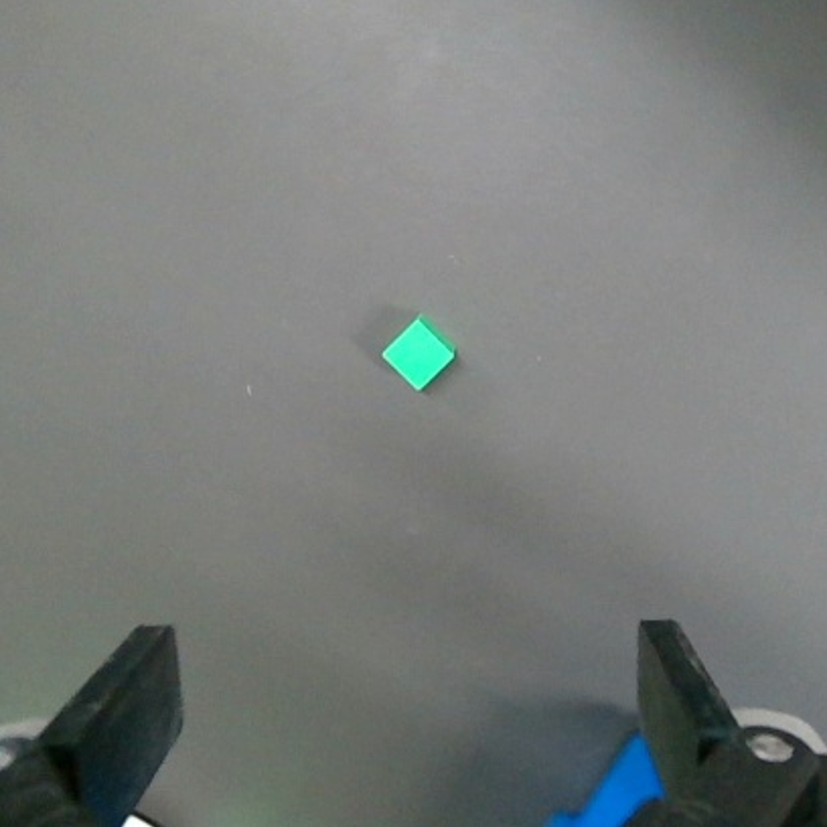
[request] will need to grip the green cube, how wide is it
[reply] roughly 1.6 inches
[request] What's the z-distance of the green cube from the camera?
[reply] roughly 22.1 inches
